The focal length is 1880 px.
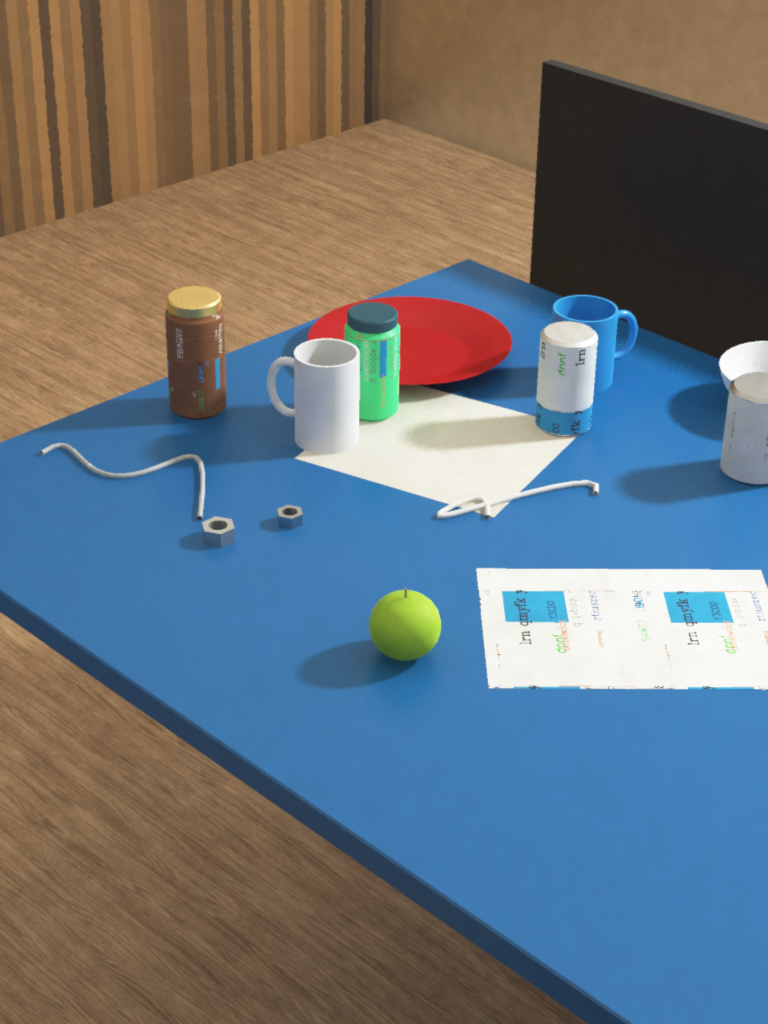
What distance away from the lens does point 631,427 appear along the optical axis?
223.0 centimetres

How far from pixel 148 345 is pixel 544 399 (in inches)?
92.10

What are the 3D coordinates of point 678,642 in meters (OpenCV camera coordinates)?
(0.289, 0.128, 1.845)

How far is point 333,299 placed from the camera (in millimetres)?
4633

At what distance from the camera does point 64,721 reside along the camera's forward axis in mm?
3151

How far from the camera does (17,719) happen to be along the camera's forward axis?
3.15 m

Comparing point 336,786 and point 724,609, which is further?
point 724,609

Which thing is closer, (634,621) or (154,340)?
(634,621)

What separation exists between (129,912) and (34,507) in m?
0.92

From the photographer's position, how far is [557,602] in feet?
6.25

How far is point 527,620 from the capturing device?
1.88 metres

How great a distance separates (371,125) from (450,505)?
3866 mm

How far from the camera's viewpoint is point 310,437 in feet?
7.07

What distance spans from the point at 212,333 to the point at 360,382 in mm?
181

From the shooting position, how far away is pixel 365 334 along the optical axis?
2.17m

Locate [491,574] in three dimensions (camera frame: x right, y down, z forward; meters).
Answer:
(0.111, 0.065, 1.947)

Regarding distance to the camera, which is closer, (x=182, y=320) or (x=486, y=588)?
(x=486, y=588)
